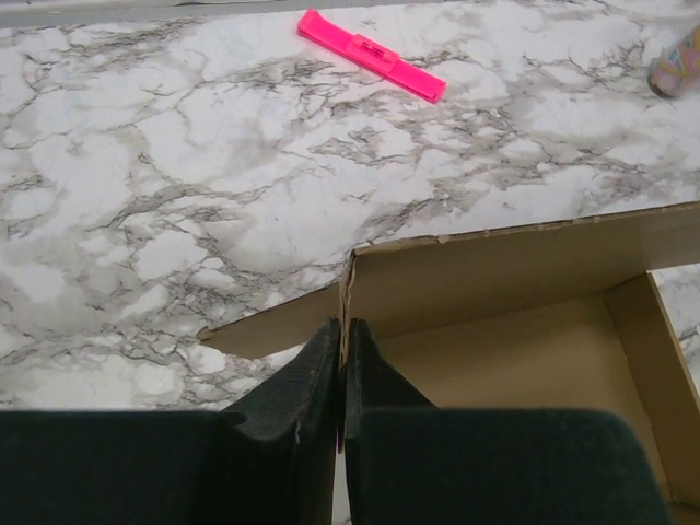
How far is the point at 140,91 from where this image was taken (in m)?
0.453

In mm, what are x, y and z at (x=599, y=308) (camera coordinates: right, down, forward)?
(220, 41, 407)

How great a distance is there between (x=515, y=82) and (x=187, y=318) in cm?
39.7

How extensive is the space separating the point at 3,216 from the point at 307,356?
0.413 metres

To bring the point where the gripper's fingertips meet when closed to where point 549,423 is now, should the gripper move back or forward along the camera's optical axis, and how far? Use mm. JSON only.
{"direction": "back", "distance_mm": 116}

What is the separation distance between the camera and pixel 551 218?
44.4 centimetres

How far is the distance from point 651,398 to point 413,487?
16.89 inches

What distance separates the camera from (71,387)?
0.369 m

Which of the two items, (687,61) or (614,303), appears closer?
(614,303)

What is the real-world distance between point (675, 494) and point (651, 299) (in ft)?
0.509

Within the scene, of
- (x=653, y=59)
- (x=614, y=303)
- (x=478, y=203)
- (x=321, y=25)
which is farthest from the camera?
(x=653, y=59)

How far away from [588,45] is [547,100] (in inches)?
3.79

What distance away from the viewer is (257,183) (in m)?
0.433

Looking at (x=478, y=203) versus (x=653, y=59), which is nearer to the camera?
(x=478, y=203)

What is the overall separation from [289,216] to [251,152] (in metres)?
0.072

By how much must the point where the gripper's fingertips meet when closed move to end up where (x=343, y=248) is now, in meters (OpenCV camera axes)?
(-0.004, -0.033, 0.271)

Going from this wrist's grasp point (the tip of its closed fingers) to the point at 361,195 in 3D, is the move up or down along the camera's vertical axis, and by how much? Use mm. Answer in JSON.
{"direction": "up", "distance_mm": 82}

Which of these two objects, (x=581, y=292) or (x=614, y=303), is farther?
(x=614, y=303)

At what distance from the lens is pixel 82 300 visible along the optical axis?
0.390 meters

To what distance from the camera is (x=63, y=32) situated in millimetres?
466

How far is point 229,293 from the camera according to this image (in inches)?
15.75

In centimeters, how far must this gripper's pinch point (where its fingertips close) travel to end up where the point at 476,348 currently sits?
26.7

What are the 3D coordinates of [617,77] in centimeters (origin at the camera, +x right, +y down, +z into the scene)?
(29.1, -20.2, 50.2)

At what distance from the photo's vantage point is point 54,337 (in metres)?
0.380

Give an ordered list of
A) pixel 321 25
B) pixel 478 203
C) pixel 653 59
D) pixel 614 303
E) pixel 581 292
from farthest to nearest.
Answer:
pixel 653 59 > pixel 321 25 > pixel 478 203 > pixel 614 303 > pixel 581 292

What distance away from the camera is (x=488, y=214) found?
1.445ft

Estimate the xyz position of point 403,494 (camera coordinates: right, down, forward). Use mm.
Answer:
(3, 15, 30)
